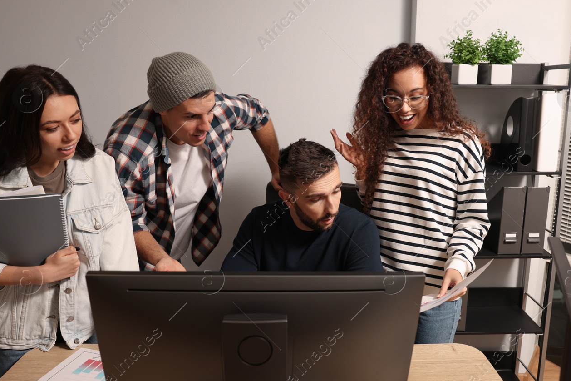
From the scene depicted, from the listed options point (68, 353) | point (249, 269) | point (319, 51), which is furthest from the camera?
point (319, 51)

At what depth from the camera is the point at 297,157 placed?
5.38 feet

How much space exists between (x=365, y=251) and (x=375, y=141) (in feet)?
1.42

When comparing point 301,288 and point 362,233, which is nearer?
point 301,288

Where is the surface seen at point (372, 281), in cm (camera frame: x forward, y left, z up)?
(82, -15, -16)

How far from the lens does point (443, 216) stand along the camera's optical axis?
1.68 meters

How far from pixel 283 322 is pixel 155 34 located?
1986 mm

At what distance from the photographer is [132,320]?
0.85 meters

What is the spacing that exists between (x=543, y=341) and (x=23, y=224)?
7.93 feet

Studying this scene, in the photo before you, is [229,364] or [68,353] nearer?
[229,364]

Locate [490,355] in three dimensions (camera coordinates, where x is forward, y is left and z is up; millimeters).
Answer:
(2734, -1193, -959)

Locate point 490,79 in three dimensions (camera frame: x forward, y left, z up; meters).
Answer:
(2.19, -0.96, 0.52)

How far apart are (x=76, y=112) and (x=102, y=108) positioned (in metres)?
1.08

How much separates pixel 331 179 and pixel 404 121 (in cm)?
35

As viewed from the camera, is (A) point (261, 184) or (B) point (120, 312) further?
(A) point (261, 184)

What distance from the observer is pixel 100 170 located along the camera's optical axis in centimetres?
154

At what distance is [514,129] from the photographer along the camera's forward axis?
229cm

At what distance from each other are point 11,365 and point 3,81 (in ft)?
2.79

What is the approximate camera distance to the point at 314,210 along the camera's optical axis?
1.60m

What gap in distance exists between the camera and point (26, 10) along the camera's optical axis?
7.77 ft

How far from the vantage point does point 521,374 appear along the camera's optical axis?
2754 millimetres

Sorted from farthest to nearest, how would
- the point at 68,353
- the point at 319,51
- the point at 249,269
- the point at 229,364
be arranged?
the point at 319,51, the point at 249,269, the point at 68,353, the point at 229,364

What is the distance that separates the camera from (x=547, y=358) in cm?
294
